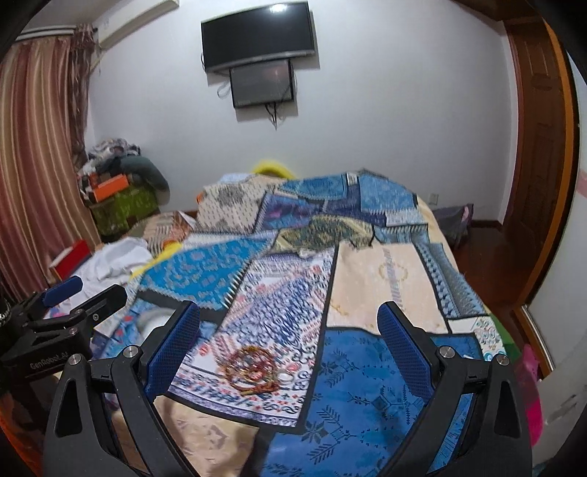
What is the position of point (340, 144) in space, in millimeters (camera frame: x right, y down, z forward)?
(364, -657, 1393)

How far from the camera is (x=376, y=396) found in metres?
0.156

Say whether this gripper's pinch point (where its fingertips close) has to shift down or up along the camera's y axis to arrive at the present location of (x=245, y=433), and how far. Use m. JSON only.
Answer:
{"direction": "down", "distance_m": 0.115}

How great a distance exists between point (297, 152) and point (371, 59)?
0.862m

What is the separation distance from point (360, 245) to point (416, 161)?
1.328 m

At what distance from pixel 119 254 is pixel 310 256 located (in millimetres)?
902

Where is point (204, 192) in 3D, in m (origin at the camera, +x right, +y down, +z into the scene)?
(-0.293, -0.181, 0.767)

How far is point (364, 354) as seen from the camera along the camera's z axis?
20.4cm

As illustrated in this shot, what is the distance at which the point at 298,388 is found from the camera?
0.590 feet

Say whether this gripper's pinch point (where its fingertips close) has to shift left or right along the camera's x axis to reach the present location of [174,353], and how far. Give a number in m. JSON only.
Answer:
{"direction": "left", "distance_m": 0.050}

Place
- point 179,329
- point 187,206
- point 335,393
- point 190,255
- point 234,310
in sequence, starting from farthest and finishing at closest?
point 187,206 > point 190,255 > point 234,310 > point 335,393 > point 179,329

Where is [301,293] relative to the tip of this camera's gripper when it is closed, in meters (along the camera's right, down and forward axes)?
(0.020, 0.032, 0.171)

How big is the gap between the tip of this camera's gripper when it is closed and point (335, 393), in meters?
0.109

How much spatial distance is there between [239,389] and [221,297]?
20.2cm

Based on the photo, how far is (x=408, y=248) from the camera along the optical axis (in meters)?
0.410

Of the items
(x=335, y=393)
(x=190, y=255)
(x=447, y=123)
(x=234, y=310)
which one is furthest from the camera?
(x=447, y=123)

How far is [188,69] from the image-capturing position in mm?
1169

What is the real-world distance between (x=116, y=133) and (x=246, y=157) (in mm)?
1300

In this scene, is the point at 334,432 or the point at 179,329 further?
the point at 334,432

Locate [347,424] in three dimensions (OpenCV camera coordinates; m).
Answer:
(0.047, 0.141, 0.129)

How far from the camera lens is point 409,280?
12.88 inches

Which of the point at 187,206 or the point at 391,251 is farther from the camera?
the point at 187,206

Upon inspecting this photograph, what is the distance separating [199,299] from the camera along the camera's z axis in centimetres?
37.0

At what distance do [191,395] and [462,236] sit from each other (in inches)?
69.52

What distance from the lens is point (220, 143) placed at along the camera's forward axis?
1471mm

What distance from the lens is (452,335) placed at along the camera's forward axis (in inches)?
8.23

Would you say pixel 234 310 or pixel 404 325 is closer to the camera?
pixel 404 325
